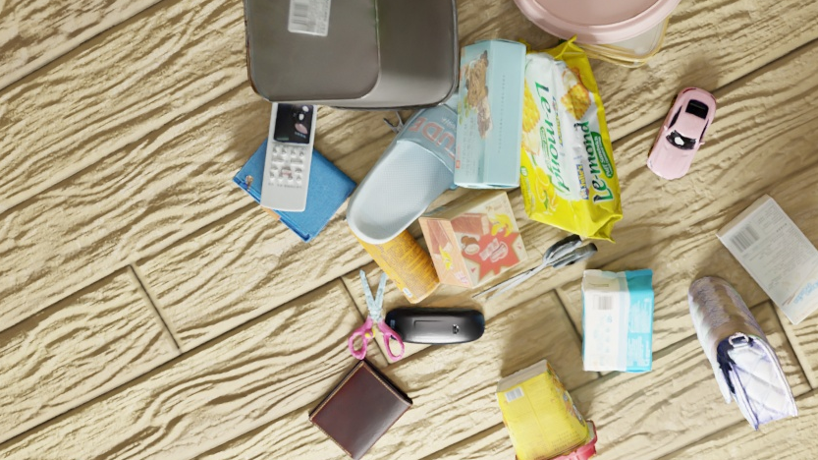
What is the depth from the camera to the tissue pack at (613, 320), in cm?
117.6
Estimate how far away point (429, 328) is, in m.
1.20
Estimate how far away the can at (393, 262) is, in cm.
117.7
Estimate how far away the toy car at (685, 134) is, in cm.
113.9
